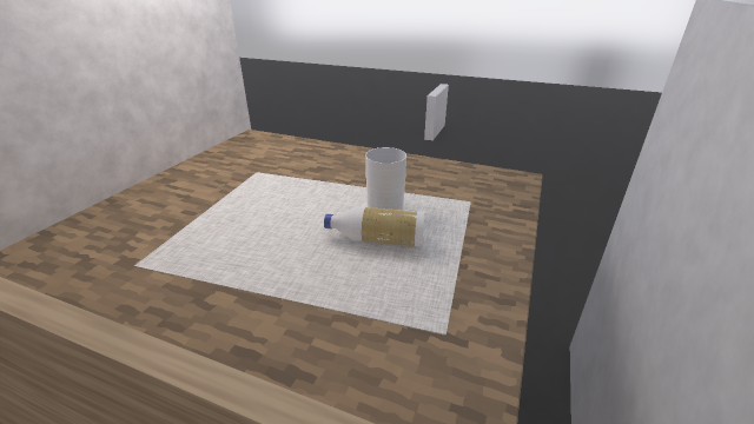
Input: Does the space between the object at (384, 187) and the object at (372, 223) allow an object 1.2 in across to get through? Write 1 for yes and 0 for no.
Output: 1
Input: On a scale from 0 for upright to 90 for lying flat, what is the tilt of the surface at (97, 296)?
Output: 90 deg
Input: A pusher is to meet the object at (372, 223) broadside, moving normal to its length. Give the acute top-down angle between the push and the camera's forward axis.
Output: 9 deg
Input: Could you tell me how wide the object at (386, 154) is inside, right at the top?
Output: 3.3 in
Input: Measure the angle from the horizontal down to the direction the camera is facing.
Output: 31 deg
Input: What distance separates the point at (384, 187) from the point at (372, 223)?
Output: 4.2 in
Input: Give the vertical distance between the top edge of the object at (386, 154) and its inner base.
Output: 5.2 in
